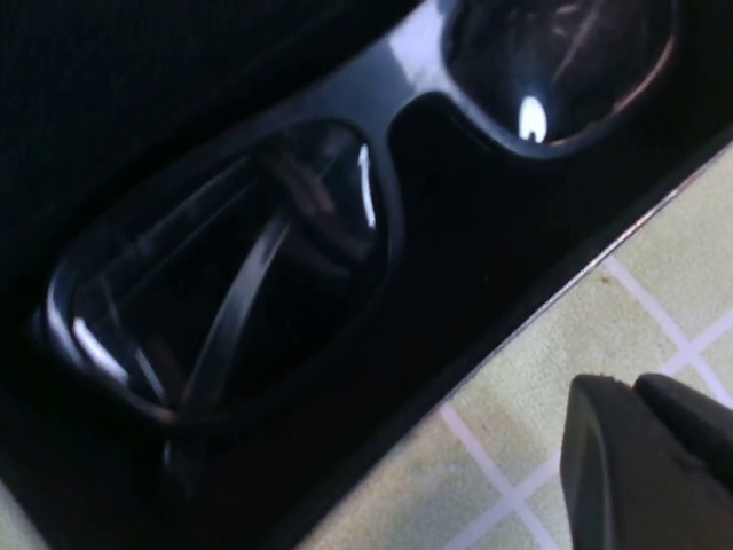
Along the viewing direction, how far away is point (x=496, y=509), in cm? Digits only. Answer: 13.7
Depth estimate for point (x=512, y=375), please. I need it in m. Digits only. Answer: 0.145
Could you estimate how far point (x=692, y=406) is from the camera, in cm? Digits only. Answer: 10.0
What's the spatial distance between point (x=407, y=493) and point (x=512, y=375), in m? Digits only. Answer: 0.033
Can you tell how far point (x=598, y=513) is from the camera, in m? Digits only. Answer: 0.070
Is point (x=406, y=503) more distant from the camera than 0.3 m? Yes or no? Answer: No.
